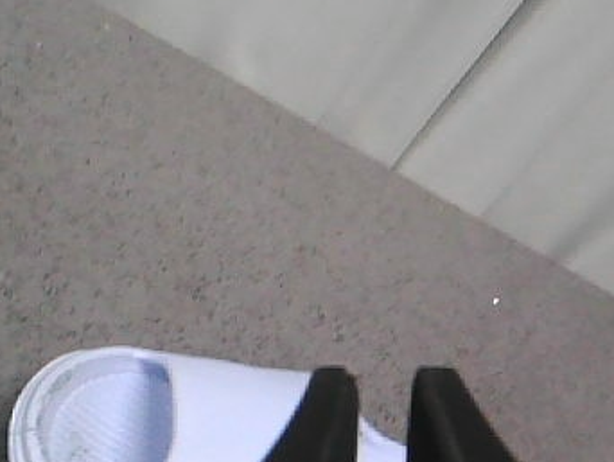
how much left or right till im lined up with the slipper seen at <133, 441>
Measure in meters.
I'd say 0.093m left.
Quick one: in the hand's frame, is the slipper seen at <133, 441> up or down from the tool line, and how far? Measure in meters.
Move 0.136m down.
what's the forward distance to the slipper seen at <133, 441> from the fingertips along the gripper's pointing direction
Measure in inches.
7.2in ahead.
